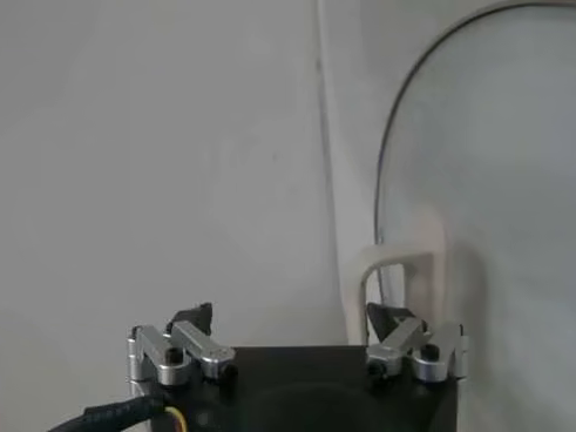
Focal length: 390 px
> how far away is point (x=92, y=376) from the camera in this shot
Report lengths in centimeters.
53.7 centimeters
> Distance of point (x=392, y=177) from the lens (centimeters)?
29.7 centimeters
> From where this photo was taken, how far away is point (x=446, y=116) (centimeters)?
21.3 centimeters
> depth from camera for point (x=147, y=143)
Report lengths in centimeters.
47.1 centimeters
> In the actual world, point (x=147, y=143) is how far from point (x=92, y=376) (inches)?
13.5 inches
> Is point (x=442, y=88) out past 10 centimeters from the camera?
yep
